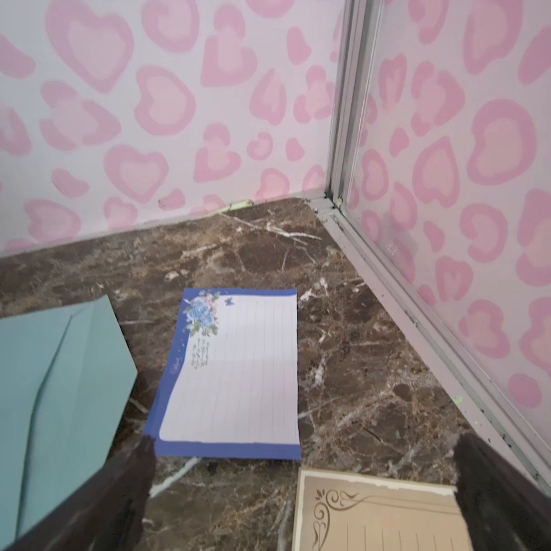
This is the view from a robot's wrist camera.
depth at the paper at (226, 402) (millimeters): 258
lateral correction for the paper at (226, 402) (millimeters; use signs: + is right): -67
